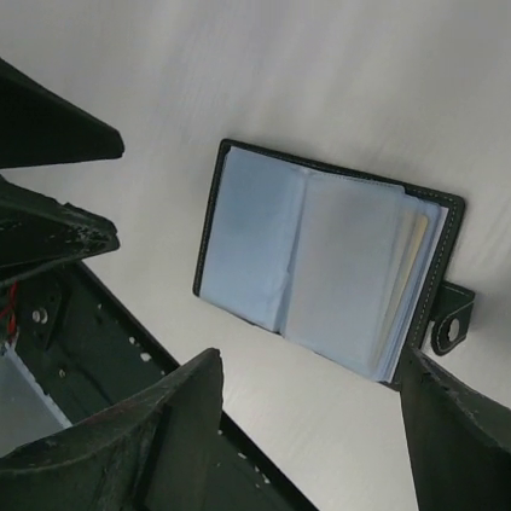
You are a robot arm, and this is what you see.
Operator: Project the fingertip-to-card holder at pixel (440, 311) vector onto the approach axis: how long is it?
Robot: 6.2 centimetres
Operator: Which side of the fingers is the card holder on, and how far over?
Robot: 6.1 centimetres right
